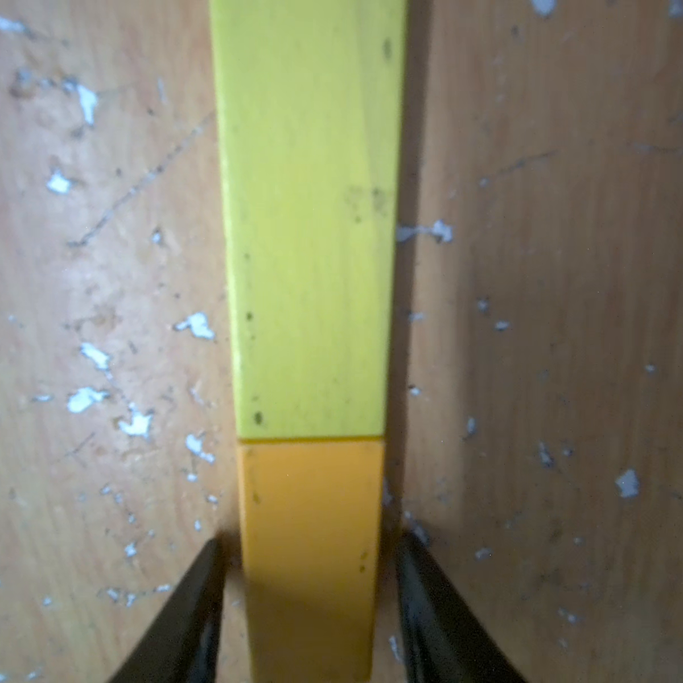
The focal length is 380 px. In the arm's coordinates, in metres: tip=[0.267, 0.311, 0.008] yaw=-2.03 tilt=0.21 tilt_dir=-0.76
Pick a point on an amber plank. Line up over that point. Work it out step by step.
Amber plank: at (310, 533)
Where the gripper would land: (302, 556)
Error right in the picture ≈ 0.001 m
Error up in the picture ≈ 0.017 m
Picture right, in the arm's axes = (cos(yaw), sin(yaw)) = (cos(-2.03), sin(-2.03)) = (-0.443, -0.896)
Picture up, in the arm's axes = (-sin(yaw), cos(yaw)) = (0.896, -0.443)
Move = error right × picture right + error up × picture up = 0.001 × (-0.443, -0.896) + 0.017 × (0.896, -0.443) = (0.015, -0.008) m
Target = tip + move = (0.267, 0.311) + (0.015, -0.008) = (0.282, 0.303) m
Length of the move = √(0.015² + (-0.008)²) = 0.017 m
Lined up before moving (within 0.02 m)? 0.017 < 0.02, so yes
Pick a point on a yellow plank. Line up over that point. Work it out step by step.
Yellow plank: at (310, 237)
Where the gripper would land: (302, 556)
Error right in the picture ≈ 0.000 m
Error up in the picture ≈ 0.072 m
Picture right, in the arm's axes = (cos(yaw), sin(yaw)) = (cos(-2.03), sin(-2.03)) = (-0.443, -0.896)
Picture up, in the arm's axes = (-sin(yaw), cos(yaw)) = (0.896, -0.443)
Move = error right × picture right + error up × picture up = 0.000 × (-0.443, -0.896) + 0.072 × (0.896, -0.443) = (0.065, -0.032) m
Target = tip + move = (0.267, 0.311) + (0.065, -0.032) = (0.332, 0.279) m
Length of the move = √(0.065² + (-0.032)²) = 0.072 m
Lined up before moving (within 0.02 m)? 0.072 ≥ 0.02, so no
